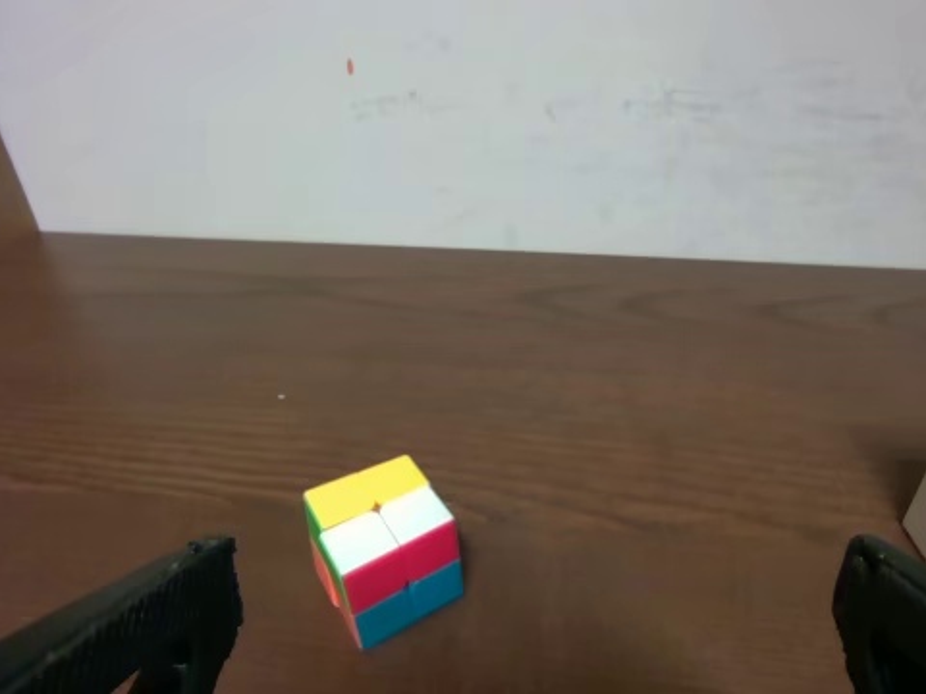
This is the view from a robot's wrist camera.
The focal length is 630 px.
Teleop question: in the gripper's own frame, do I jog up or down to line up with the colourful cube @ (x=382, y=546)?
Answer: Down.
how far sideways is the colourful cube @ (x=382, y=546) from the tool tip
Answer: Left: 0.06m.
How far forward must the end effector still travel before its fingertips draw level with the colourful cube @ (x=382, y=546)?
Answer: Approx. 0.11m.
